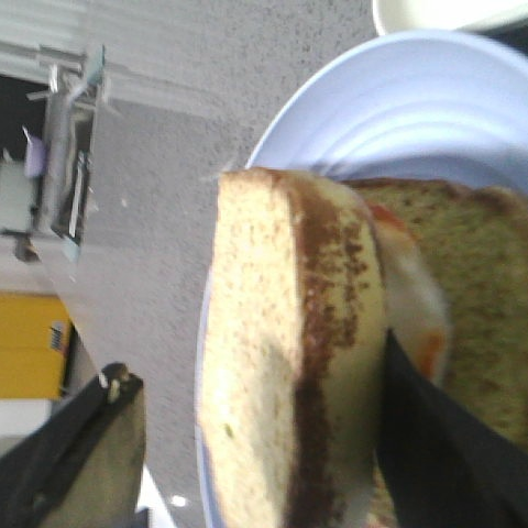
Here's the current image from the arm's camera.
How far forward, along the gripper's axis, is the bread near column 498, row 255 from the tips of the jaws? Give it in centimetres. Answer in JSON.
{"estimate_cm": 2.7}
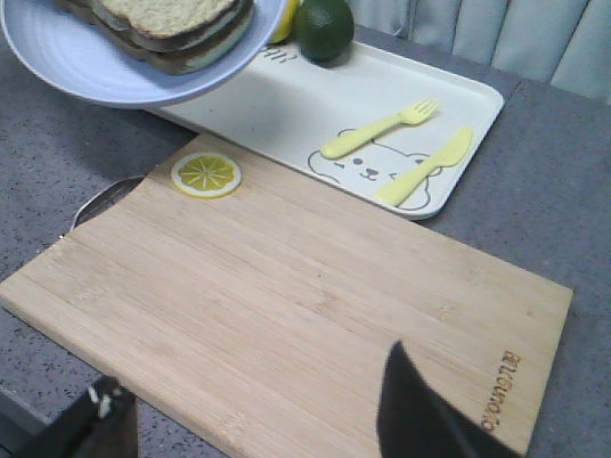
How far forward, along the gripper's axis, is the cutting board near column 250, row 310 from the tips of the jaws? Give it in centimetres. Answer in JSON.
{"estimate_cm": 24.1}
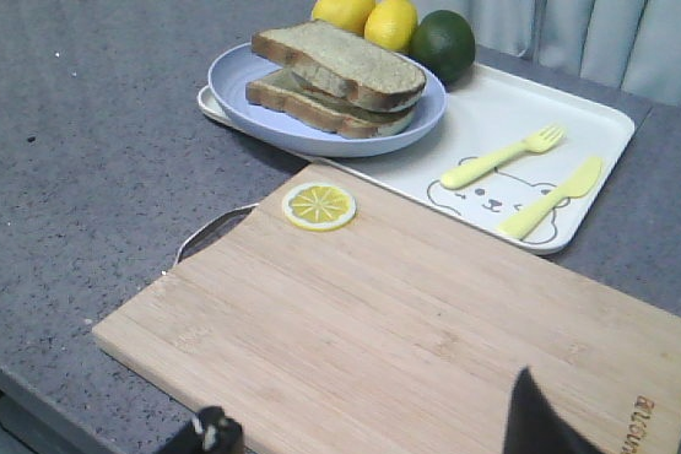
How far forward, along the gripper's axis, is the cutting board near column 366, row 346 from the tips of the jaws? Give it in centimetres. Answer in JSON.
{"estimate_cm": 24.3}
